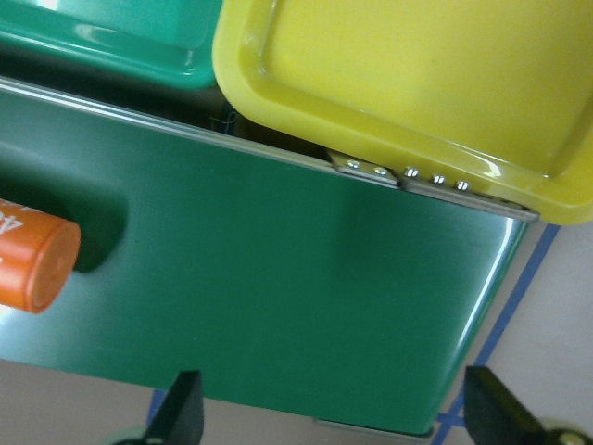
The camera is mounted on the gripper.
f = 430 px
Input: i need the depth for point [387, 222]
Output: approximately 0.218 metres
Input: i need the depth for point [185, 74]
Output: approximately 0.240 metres
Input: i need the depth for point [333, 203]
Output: approximately 0.214 metres
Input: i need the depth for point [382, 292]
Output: approximately 0.231 metres
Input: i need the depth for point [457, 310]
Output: approximately 0.235 metres
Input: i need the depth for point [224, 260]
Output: approximately 0.223 metres
